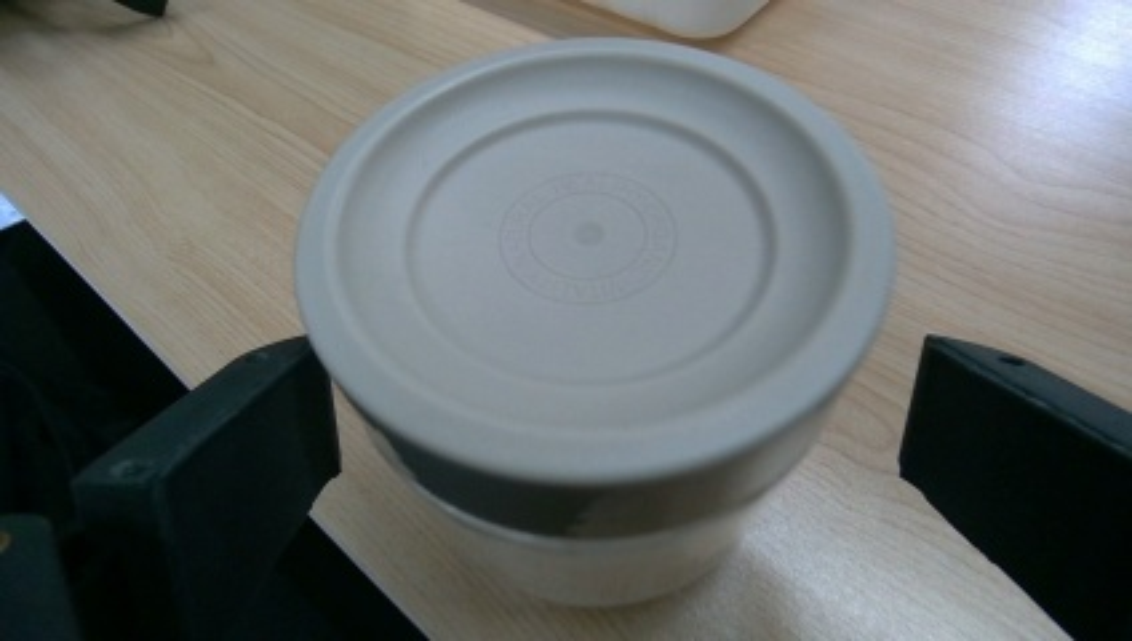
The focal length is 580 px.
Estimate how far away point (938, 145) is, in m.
0.207
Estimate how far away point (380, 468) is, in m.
0.150
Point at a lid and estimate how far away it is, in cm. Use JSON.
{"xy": [596, 268], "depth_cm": 8.1}
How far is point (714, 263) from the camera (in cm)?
7.9
